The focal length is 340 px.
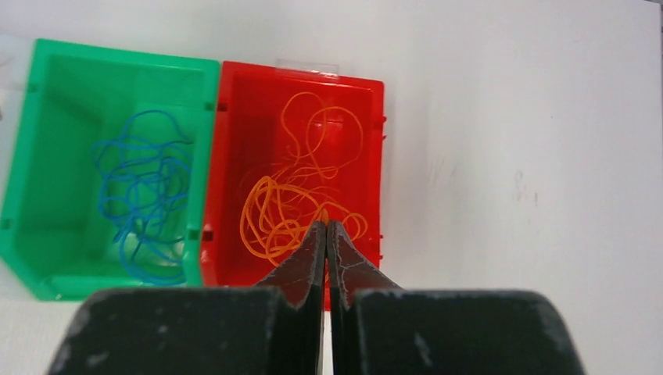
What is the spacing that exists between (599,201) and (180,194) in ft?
1.373

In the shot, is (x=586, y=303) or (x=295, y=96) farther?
(x=586, y=303)

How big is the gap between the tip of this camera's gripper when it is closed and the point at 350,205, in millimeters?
128

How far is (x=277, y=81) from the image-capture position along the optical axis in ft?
0.800

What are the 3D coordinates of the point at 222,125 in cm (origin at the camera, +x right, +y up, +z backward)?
(-7.4, 4.4, -23.3)

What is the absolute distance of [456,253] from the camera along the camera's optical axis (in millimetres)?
325

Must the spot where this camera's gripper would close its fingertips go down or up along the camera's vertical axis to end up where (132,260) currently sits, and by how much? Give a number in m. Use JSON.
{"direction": "down", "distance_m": 0.044}

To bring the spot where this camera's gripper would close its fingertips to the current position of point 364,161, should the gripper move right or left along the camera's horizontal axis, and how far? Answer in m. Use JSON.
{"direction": "right", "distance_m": 0.027}

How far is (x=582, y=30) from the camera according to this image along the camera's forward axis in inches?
14.94

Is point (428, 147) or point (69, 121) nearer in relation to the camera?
point (69, 121)

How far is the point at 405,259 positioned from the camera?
31.8 centimetres

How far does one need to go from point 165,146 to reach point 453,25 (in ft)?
1.035

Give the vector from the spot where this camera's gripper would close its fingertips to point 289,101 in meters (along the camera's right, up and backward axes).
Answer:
(-0.029, 0.082, -0.106)

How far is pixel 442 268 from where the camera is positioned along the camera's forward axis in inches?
12.66

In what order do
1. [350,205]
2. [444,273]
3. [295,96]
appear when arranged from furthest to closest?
[444,273]
[350,205]
[295,96]

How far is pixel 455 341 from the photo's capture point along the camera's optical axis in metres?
0.031

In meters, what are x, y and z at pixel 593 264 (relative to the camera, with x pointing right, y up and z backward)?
(0.269, -0.078, -0.342)

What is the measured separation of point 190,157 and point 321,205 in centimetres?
12.5

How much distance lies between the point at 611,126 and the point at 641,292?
177 mm

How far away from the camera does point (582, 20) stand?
1.251 ft

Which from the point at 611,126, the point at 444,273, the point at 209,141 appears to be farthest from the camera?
the point at 611,126

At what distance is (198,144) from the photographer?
0.756ft

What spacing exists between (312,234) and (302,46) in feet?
0.870

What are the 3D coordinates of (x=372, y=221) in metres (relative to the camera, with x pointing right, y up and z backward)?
(0.030, -0.023, -0.241)

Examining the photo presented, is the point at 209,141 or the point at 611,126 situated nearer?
the point at 209,141

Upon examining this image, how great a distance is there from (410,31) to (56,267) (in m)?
0.376

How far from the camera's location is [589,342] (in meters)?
0.331
